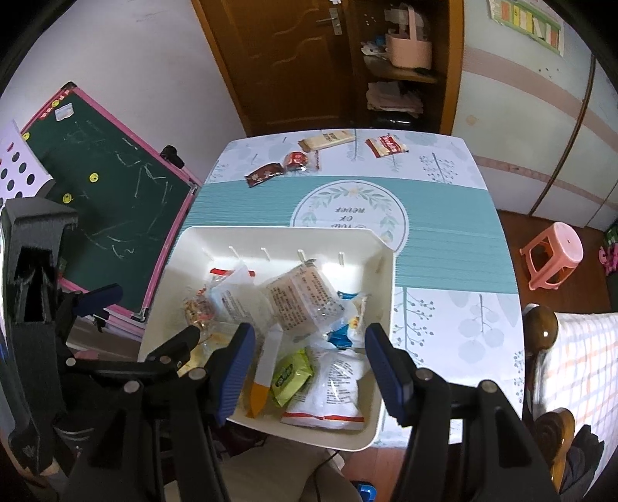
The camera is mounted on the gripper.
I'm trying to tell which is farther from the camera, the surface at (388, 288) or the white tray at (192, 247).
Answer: white tray at (192, 247)
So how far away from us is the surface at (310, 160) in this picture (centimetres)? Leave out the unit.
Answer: 48.5
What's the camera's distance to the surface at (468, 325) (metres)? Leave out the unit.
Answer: 0.273
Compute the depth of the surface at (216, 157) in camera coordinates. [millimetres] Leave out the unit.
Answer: 1304
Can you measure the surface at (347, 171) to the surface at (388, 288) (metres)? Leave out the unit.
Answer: 0.293
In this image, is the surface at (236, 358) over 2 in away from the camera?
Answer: Yep.
